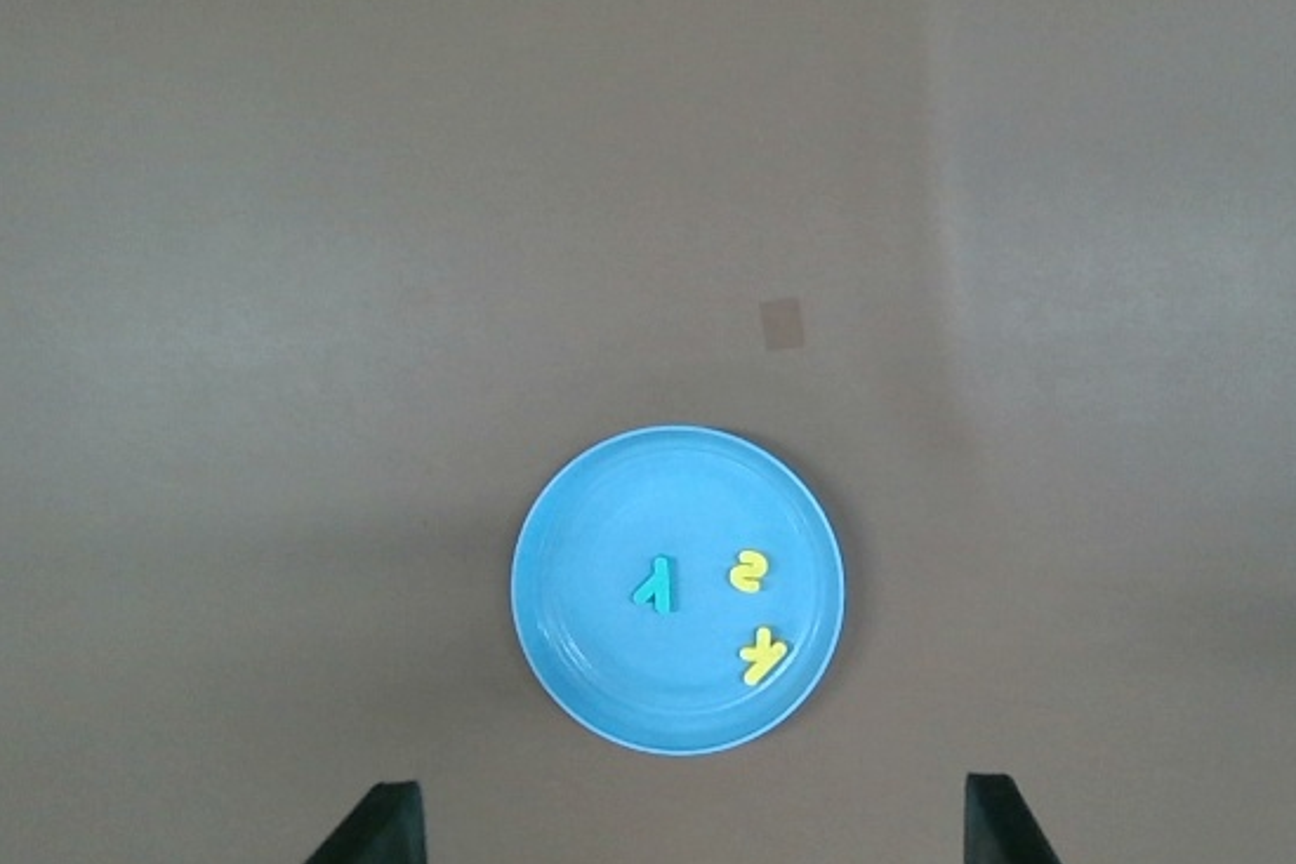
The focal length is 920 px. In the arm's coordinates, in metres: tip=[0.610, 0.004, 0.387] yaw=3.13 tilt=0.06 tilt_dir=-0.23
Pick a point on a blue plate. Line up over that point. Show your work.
Blue plate: pixel (679, 646)
Spot straight below the gripper: (776, 504)
Offset right in the picture ≈ -0.061 m
Offset up in the picture ≈ -0.087 m
Picture right, in the arm's axes = (cos(yaw), sin(yaw)) = (cos(3.13), sin(3.13)) = (-1.000, 0.012)
Picture up, in the arm's axes = (-sin(yaw), cos(yaw)) = (-0.012, -1.000)
Move = offset right × picture right + offset up × picture up = -0.061 × (-1.000, 0.012) + (-0.087) × (-0.012, -1.000) = (0.062, 0.086) m
Target = tip + move = (0.610, 0.004) + (0.062, 0.086) = (0.672, 0.090) m
Length of the move = √(0.062² + 0.086²) = 0.106 m
Lined up before moving (within 0.02 m)? 0.106 ≥ 0.02, so no
